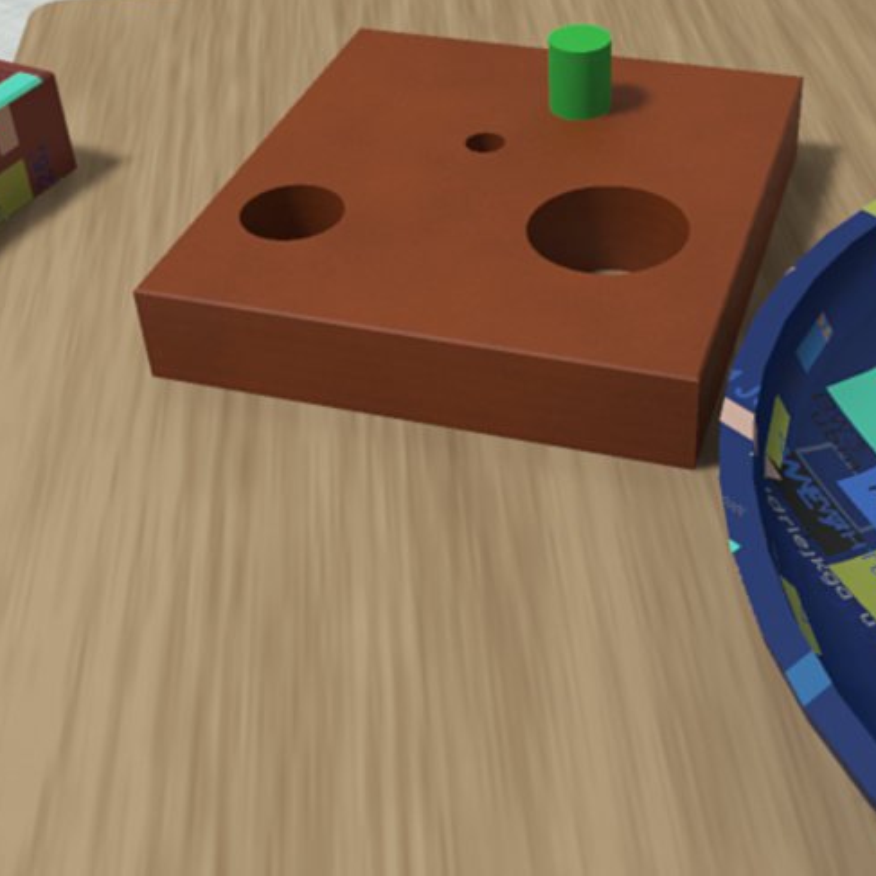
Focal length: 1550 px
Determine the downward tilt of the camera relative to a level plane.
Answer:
Roughly 40 deg.
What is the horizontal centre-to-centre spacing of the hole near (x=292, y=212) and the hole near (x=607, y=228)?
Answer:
Roughly 2 in.
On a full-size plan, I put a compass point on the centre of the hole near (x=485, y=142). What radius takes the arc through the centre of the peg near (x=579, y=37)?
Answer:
Roughly 1 in.
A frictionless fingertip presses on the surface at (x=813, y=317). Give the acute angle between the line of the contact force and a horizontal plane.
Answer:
Roughly 30 deg.
